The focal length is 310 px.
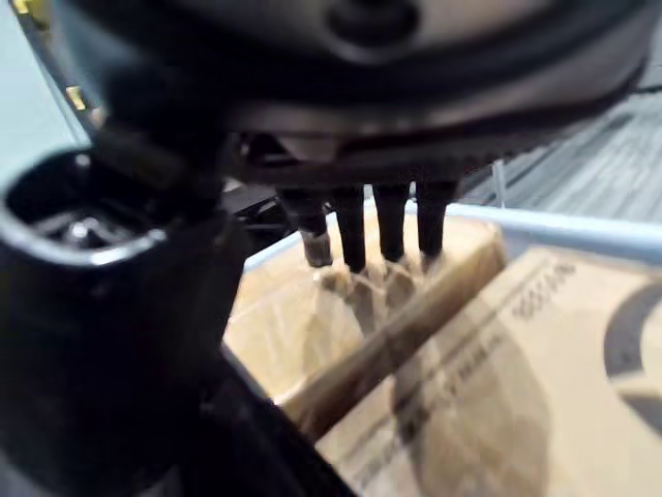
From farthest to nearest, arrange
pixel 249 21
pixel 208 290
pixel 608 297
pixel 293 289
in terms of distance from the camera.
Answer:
pixel 293 289 > pixel 608 297 > pixel 208 290 > pixel 249 21

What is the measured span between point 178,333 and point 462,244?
4.77 inches

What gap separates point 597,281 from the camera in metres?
0.122

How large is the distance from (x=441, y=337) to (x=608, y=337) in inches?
2.03

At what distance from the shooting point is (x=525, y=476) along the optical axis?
74 mm

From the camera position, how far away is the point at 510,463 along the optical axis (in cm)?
7.8

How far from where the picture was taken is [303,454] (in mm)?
78

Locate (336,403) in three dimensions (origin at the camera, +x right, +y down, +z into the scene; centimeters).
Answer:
(0.0, 5.2, 10.7)

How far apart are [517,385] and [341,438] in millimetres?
55

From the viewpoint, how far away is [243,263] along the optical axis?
70 mm

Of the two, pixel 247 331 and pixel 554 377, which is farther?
pixel 247 331

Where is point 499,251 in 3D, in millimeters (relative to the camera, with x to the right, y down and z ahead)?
(76, -1, 147)

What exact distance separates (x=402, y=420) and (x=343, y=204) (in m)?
0.073

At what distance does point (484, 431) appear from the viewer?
0.085 metres

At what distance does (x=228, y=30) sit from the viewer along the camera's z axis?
0.136 feet

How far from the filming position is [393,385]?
0.105 metres

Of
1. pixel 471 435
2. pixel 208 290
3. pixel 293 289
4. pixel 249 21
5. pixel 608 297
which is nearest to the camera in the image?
pixel 249 21

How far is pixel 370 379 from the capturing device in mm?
113

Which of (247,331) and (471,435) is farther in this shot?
(247,331)

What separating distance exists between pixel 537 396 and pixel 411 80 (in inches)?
3.60

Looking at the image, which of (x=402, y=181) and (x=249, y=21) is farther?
(x=402, y=181)

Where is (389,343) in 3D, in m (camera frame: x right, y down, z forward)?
(0.019, 0.033, 0.114)

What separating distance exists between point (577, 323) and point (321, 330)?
3.55 inches
